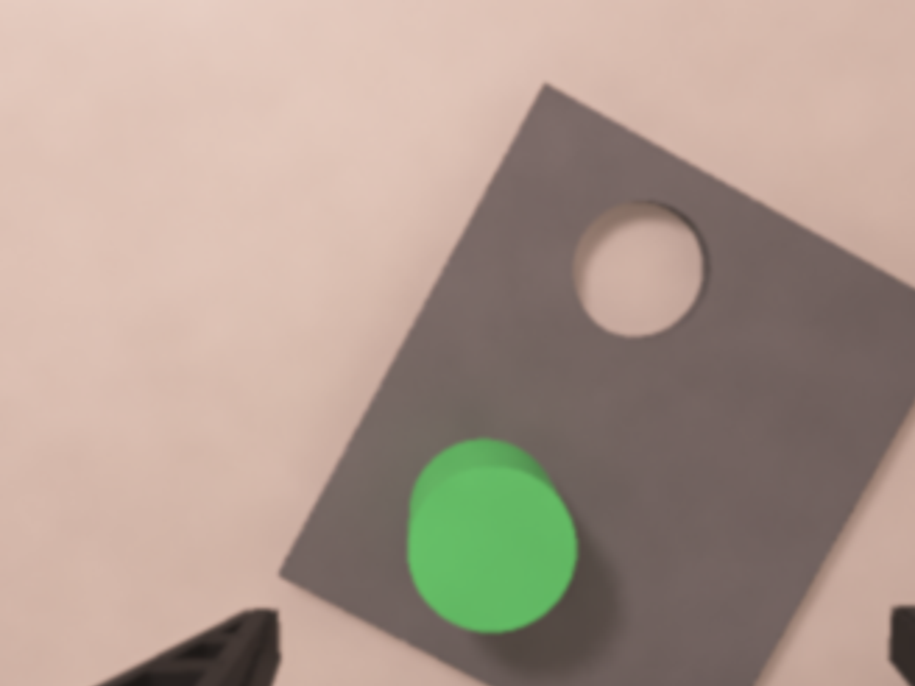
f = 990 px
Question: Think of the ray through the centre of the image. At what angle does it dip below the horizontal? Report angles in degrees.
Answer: 84 degrees

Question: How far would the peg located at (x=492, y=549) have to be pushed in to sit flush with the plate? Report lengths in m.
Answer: 0.032 m

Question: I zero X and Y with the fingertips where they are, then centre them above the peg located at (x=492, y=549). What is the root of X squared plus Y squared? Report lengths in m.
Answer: 0.018 m

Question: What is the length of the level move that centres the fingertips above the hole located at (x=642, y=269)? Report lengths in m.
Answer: 0.060 m

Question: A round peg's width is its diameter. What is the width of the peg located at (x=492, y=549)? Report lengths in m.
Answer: 0.040 m

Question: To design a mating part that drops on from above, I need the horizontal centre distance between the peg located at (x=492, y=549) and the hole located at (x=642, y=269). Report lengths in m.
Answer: 0.077 m

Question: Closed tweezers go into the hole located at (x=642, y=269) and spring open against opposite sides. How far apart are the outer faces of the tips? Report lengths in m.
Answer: 0.037 m

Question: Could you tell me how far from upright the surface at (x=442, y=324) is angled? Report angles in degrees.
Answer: 90 degrees

